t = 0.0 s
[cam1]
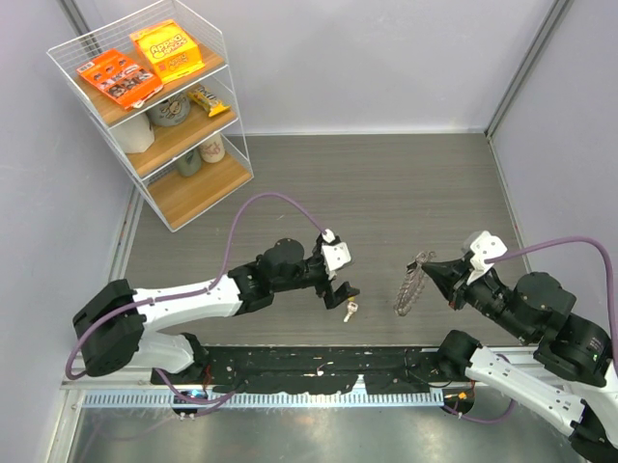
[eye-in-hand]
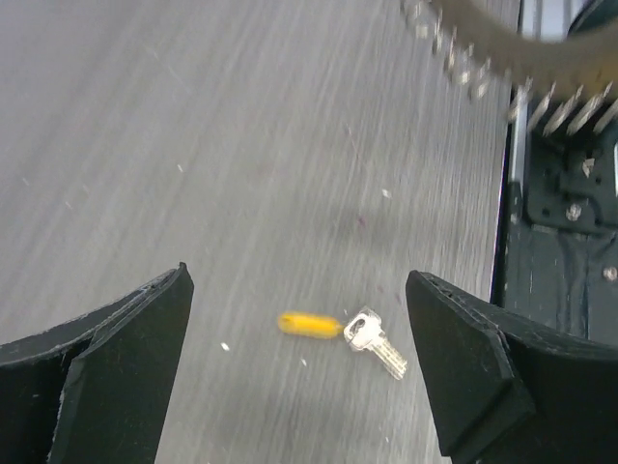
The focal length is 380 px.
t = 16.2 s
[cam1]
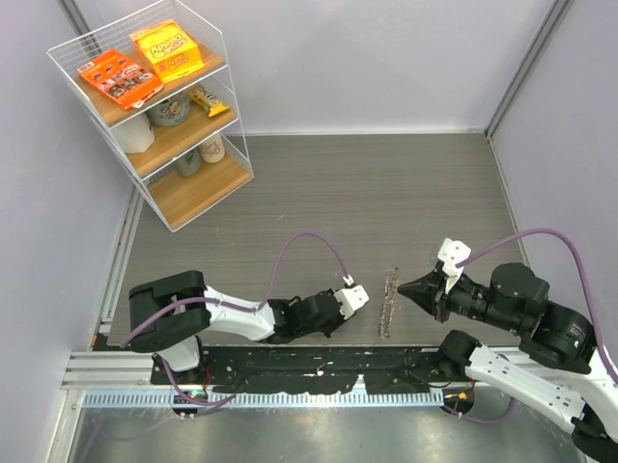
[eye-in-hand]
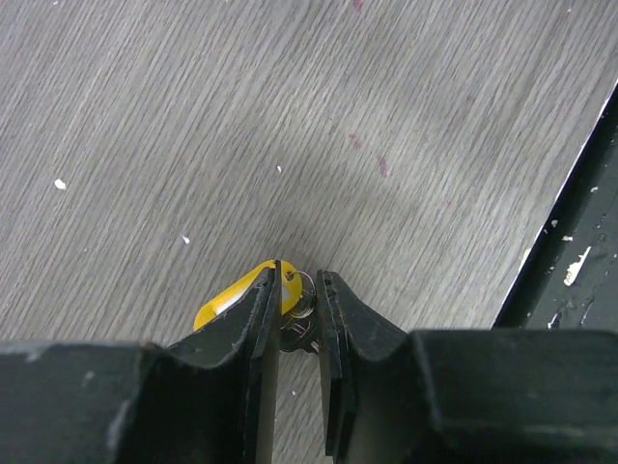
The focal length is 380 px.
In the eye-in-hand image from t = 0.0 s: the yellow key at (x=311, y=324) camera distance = 288 mm
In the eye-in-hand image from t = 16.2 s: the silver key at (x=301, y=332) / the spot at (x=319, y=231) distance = 41 mm
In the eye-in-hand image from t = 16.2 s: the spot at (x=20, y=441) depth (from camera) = 29 mm
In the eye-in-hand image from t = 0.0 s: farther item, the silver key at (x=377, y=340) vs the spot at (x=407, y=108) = the spot at (x=407, y=108)
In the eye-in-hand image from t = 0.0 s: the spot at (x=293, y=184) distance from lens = 343 mm
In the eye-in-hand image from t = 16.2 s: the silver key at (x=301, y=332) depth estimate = 144 mm
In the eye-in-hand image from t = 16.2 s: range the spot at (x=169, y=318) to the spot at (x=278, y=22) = 134 mm
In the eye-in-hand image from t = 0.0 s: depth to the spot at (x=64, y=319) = 308 mm
